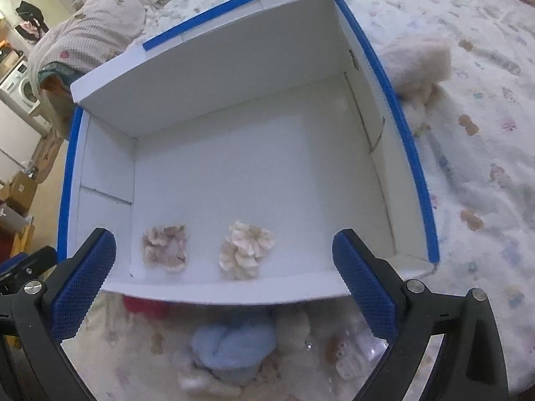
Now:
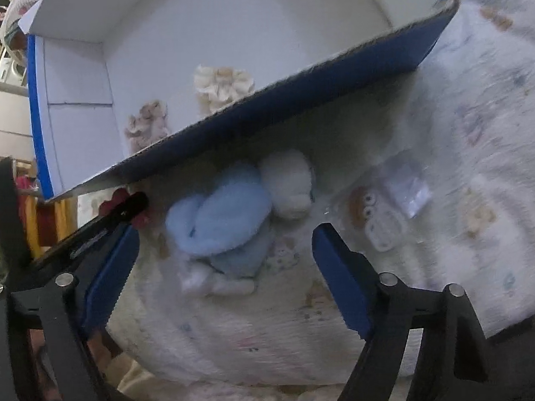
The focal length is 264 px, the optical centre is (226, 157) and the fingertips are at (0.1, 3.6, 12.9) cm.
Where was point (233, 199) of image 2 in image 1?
[253, 336]
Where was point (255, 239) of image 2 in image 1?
[253, 361]
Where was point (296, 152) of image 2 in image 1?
[303, 311]
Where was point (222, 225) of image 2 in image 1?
[241, 351]
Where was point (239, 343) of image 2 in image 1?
out of view
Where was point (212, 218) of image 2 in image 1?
[234, 346]
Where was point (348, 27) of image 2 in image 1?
[361, 222]
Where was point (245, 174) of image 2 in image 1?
[264, 320]
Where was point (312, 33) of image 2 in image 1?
[331, 217]
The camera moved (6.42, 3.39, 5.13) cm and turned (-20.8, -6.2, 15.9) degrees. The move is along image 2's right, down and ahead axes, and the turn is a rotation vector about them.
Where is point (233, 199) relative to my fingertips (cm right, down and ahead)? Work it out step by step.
Match in image 1: (253, 336)
Lens distortion: too large to triangulate
Depth by eye: about 14.5 cm
Right of the camera = (x - centre x) * depth / focal length = (233 - 226) * 14.5 / 264 = 0.4 cm
Down from the camera = (y - centre y) * depth / focal length = (199 - 157) * 14.5 / 264 = 2.3 cm
Offset = (right, down, depth) - fingertips = (0.4, 2.3, 14.5) - (0.1, 3.6, 12.9) = (0.3, -1.3, 1.6) cm
Is that point where the fingertips would close? no
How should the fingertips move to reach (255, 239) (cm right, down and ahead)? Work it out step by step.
Match in image 1: (253, 361)
Lens distortion: too large to triangulate
Depth by eye: about 17.0 cm
Right of the camera: about 1.9 cm
Down from the camera: about 5.5 cm
Offset = (right, down, depth) - fingertips = (1.9, 5.5, 17.0) - (0.1, 3.6, 12.9) = (1.8, 1.9, 4.1) cm
Is that point where the fingertips would close? no
